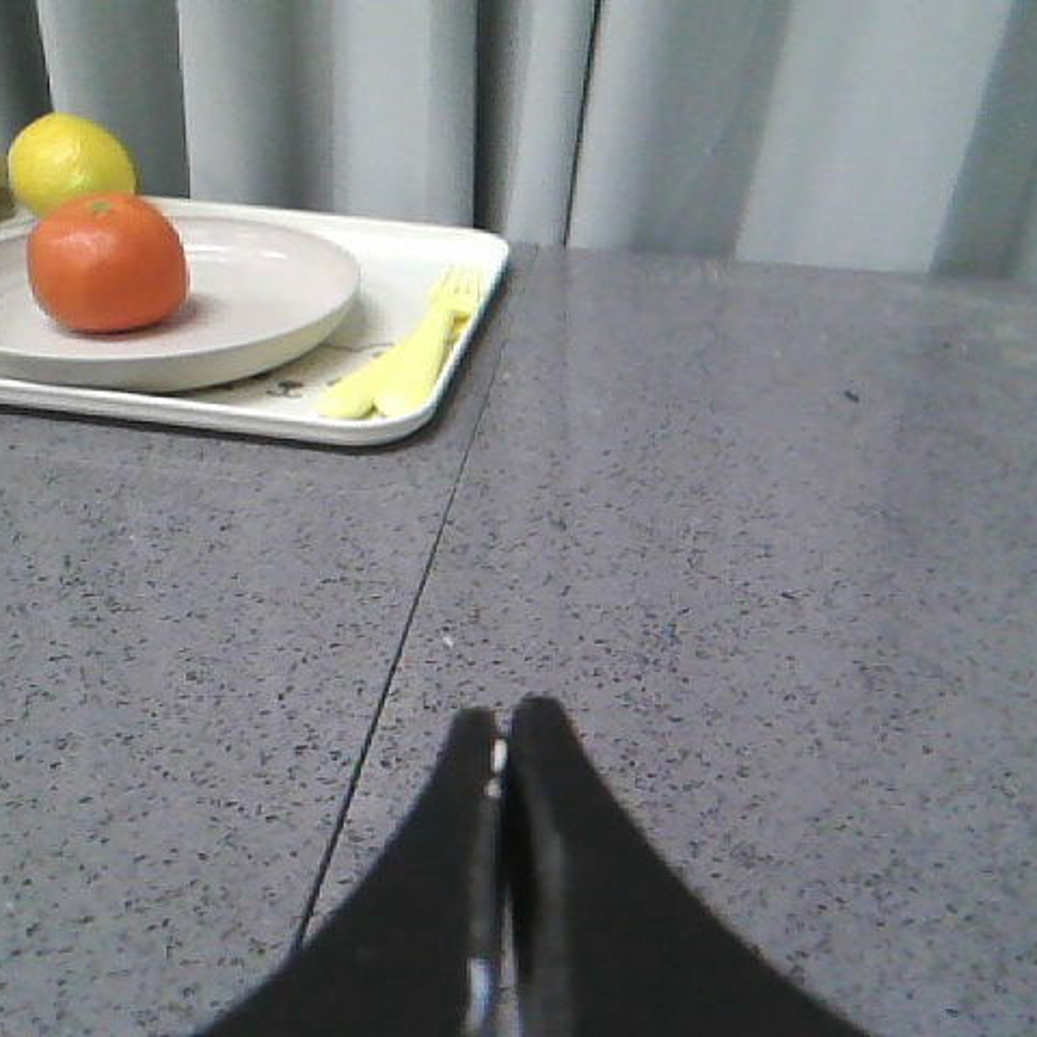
**Question:** Does a rightward nudge carry the orange located at <106, 258> away from the centre or toward the centre of the image?
**Answer:** Toward the centre

**Question:** Is it false that the yellow lemon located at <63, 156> sits left of the photo's centre?
**Answer:** No

**Question:** Which side of the frame should the arm head for if it wants to avoid the yellow lemon: left or right?
**Answer:** Right

